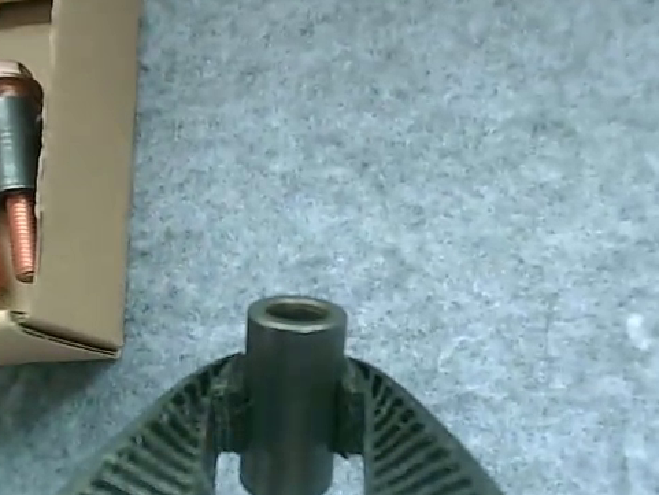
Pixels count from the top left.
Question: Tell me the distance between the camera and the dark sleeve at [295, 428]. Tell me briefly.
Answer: Roughly 112 millimeters from the viewpoint.

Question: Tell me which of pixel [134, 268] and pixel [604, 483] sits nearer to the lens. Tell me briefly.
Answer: Should be pixel [604, 483].

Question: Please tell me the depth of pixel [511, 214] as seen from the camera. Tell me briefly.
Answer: Close to 178 millimeters.

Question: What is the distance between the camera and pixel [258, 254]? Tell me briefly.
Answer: Close to 188 millimeters.

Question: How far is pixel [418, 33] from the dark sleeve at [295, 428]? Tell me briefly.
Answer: About 140 millimeters, straight-line.

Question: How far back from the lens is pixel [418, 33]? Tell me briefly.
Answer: Roughly 202 millimeters.

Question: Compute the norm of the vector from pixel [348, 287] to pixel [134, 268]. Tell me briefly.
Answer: Somewhere around 68 millimeters.

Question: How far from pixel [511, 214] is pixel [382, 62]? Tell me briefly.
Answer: That's roughly 65 millimeters.

